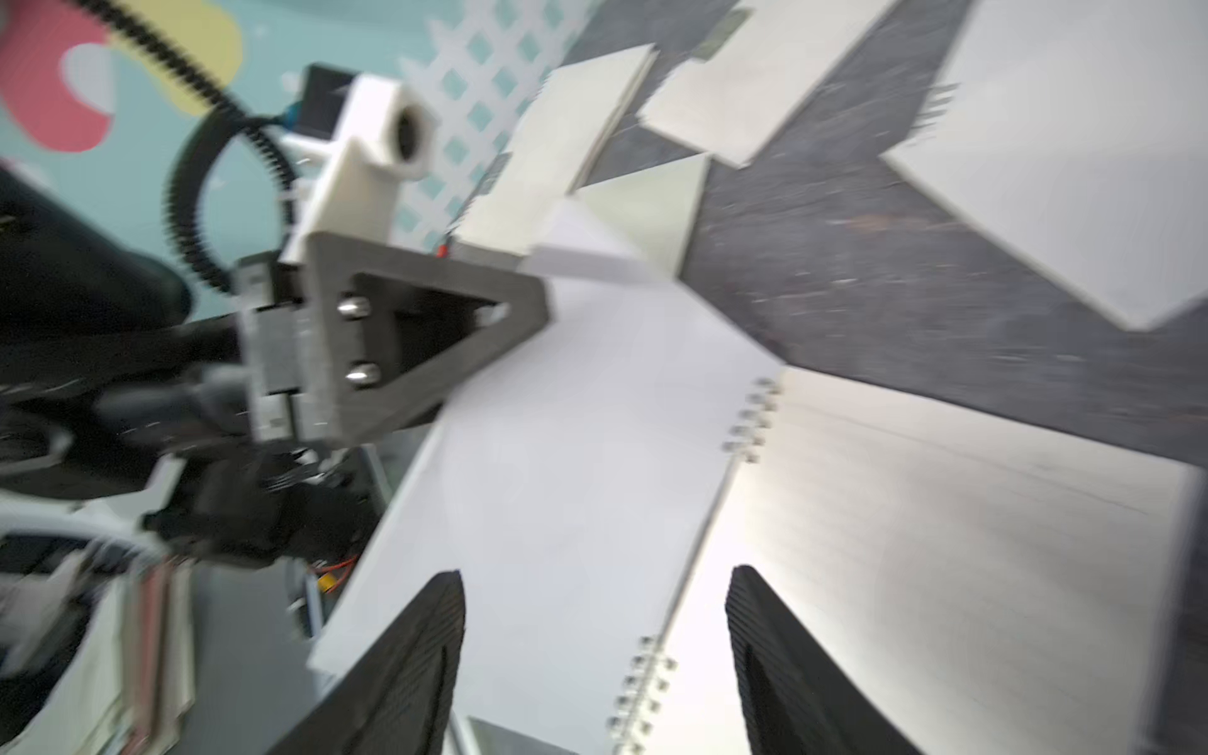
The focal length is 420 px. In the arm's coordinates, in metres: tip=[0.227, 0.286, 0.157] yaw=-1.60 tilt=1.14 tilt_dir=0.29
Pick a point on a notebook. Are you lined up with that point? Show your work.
Notebook: pixel (971, 546)
Going straight down, the gripper lands at: (773, 639)
Offset right in the image ≈ 0.086 m
Offset up in the image ≈ 0.030 m
Image right, in the arm's axes = (cos(yaw), sin(yaw)) = (cos(-1.60), sin(-1.60)) = (-0.029, -1.000)
Image up, in the arm's axes = (-sin(yaw), cos(yaw)) = (1.000, -0.029)
Move = offset right * image right + offset up * image up = 0.086 * (-0.029, -1.000) + 0.030 * (1.000, -0.029) = (0.028, -0.087) m
Goal = tip + move = (0.227, 0.286) + (0.028, -0.087) = (0.255, 0.199) m
Distance to move = sqrt(0.028^2 + (-0.087)^2) = 0.091 m
Lined up (within 0.02 m)? 0.091 >= 0.02, so no
